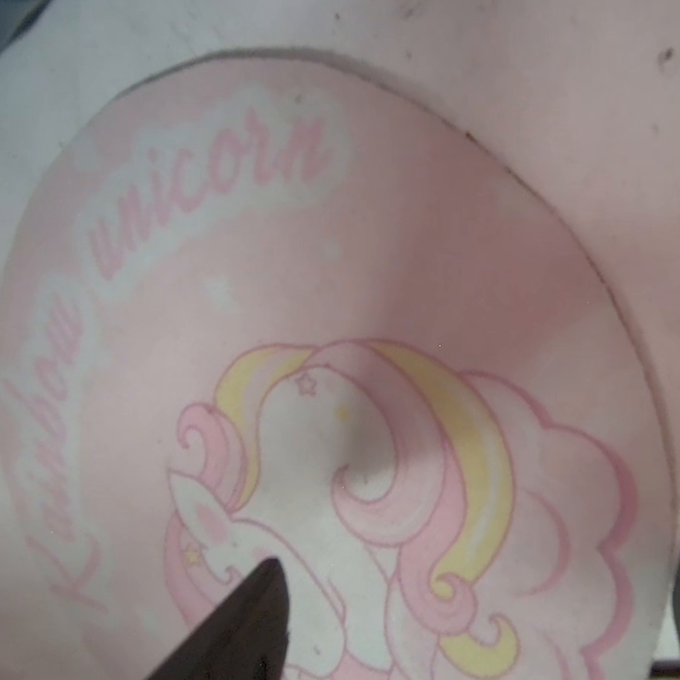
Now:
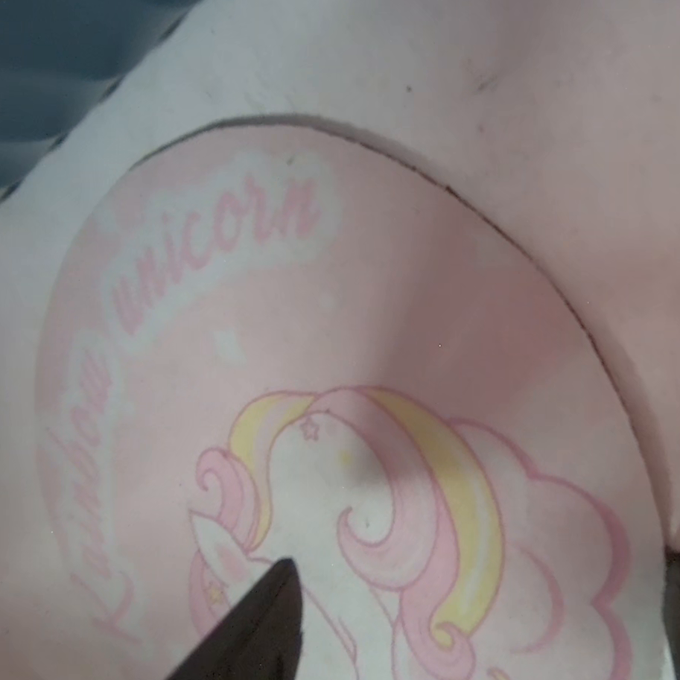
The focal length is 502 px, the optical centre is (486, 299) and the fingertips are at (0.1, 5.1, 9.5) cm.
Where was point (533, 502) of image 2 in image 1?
[545, 450]
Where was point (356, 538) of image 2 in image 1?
[353, 496]
